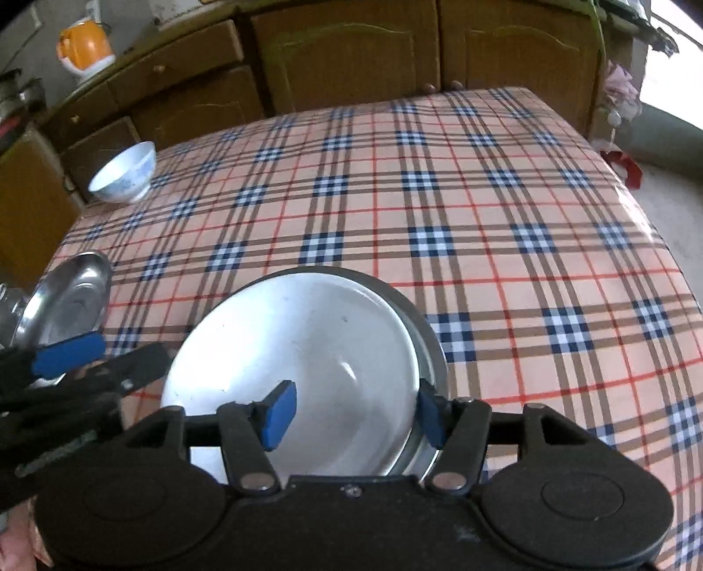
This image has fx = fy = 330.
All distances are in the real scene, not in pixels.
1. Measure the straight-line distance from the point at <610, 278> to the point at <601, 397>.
About 118 mm
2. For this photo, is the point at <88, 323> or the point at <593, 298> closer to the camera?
The point at <593, 298>
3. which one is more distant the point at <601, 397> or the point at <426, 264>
The point at <426, 264>
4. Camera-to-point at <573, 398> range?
About 185 mm
